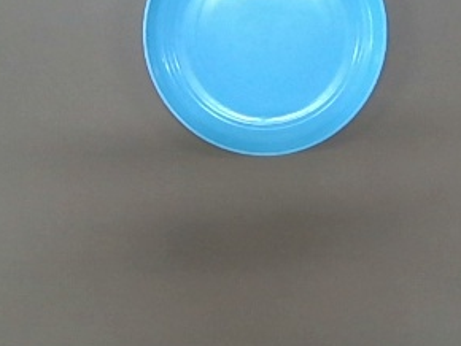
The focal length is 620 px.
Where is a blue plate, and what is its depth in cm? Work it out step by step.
Location: (266, 24)
Edges: (143, 32), (385, 32)
Size in the image = 385 − 143 = 242 px
Real size ≈ 19.6 cm
Distance = focal length × real size / size in the image = 620 × 19.6 / 242 = 50.2 cm
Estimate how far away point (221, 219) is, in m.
0.560
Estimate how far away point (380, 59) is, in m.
0.500
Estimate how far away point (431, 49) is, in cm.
52.3
